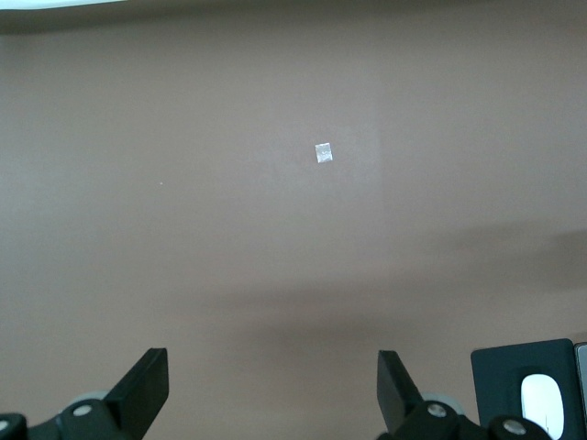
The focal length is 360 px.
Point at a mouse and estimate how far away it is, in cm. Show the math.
Location: (541, 403)
Opposite edges: (522, 407), (563, 407)
Span in the image = 563 - 522 = 41 px
Actual span ≈ 6.2 cm
Depth = focal length · actual span / span in the image = 360 · 6.2 / 41 = 54.4 cm
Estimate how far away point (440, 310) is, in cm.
58.1
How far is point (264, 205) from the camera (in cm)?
59.3
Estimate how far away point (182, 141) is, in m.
0.596
